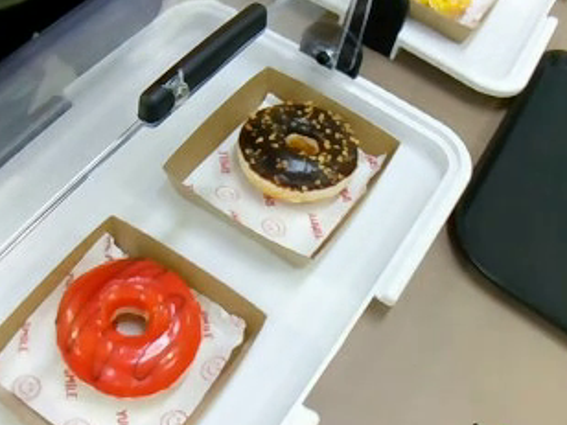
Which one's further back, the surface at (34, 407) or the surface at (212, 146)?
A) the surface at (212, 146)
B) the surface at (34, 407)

A

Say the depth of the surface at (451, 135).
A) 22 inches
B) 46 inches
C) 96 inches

A

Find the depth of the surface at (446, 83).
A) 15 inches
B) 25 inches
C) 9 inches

B

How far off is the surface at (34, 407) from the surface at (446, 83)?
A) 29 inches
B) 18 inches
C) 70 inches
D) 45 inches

B

